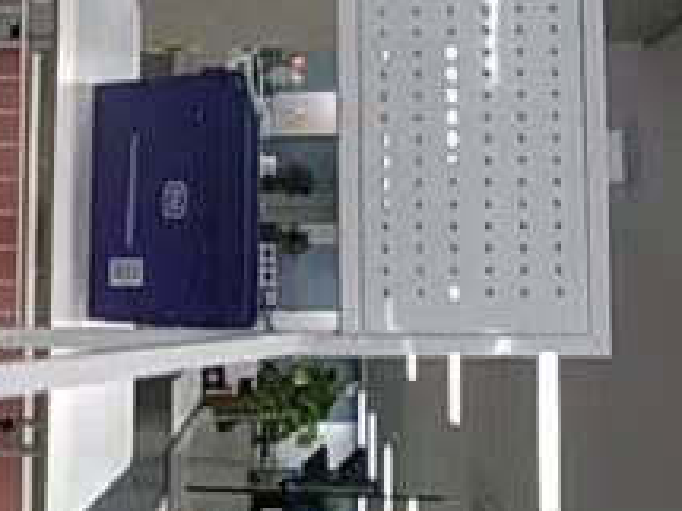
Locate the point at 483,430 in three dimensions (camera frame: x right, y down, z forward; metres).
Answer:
(0.972, 1.222, 5.122)

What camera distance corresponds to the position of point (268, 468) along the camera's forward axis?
7948 mm

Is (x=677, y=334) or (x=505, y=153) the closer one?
(x=505, y=153)

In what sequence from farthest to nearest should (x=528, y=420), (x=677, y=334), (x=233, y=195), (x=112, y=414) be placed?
1. (x=528, y=420)
2. (x=677, y=334)
3. (x=112, y=414)
4. (x=233, y=195)

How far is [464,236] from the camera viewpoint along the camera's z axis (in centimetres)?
52.4

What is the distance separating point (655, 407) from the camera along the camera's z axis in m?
3.03

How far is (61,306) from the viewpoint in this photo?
3.939ft

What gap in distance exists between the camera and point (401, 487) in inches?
281.92

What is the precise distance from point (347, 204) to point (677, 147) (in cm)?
266.6

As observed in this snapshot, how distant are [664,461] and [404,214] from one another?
286.2cm

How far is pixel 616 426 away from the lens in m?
3.35

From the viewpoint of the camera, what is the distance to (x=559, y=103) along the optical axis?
1.737 feet

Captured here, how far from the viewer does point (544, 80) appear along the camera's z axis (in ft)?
1.74

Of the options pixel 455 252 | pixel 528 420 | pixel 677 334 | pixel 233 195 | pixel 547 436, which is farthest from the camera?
pixel 528 420

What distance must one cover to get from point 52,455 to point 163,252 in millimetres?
427

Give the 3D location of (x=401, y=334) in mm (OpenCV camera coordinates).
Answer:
(41, 57, 517)

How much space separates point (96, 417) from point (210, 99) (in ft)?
2.30

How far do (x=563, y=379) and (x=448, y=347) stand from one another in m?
3.59

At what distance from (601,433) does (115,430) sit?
2.65 m

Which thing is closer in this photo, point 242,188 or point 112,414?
point 242,188

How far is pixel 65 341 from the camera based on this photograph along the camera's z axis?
0.49m

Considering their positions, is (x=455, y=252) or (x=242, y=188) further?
(x=242, y=188)

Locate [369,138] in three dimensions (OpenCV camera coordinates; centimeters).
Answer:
(1.9, -8.8, 51.9)
